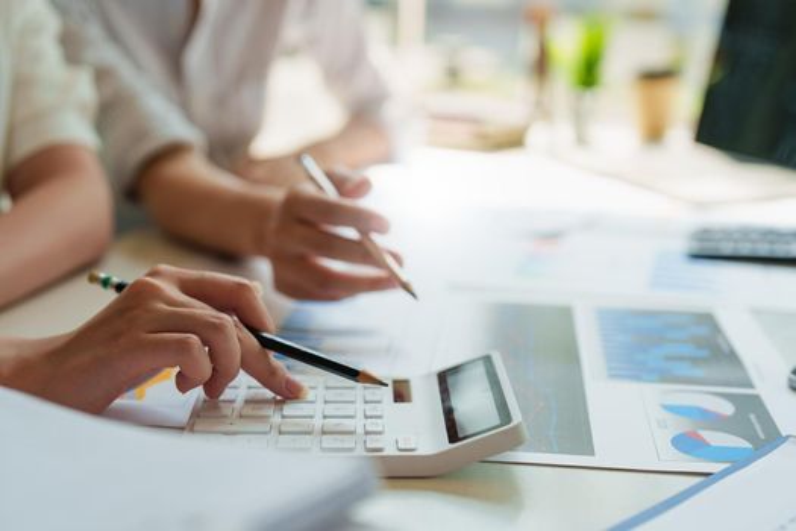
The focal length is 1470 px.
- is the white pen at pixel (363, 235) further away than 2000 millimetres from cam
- No.
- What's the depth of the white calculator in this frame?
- ~744 millimetres.
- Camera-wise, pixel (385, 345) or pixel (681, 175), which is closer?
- Pixel (385, 345).
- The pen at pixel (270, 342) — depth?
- ~780 millimetres.
